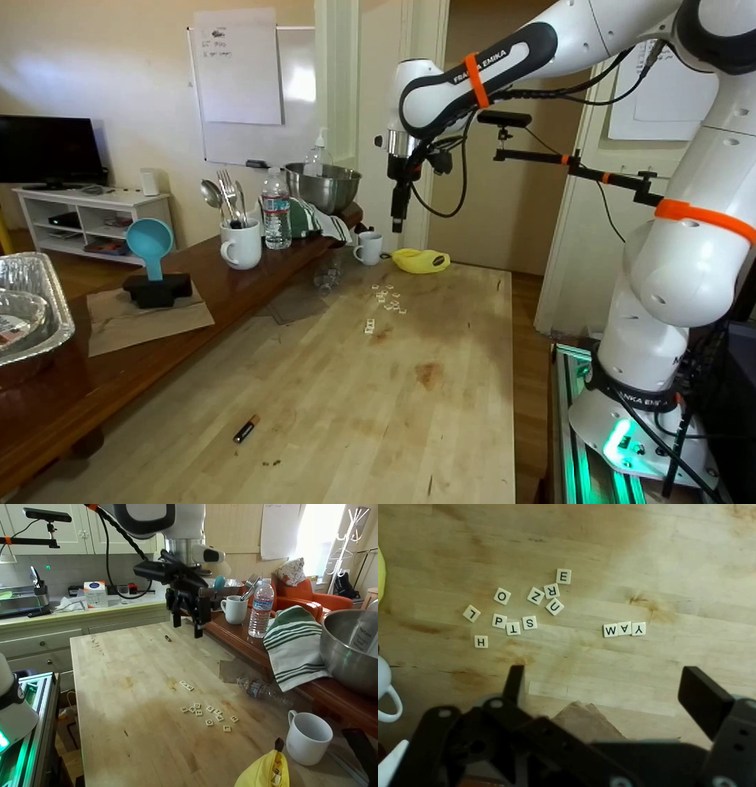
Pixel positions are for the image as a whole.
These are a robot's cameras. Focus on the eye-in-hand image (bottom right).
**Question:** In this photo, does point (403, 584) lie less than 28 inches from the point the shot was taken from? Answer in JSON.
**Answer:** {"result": true}

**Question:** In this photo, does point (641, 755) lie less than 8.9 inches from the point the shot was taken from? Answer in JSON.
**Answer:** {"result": true}

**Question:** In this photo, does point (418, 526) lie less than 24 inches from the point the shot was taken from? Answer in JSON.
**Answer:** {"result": true}

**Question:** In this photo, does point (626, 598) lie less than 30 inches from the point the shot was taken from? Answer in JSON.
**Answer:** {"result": true}

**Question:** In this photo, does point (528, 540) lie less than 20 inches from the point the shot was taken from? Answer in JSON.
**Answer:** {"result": true}

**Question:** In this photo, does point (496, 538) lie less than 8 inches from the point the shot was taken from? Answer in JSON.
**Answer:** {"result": false}

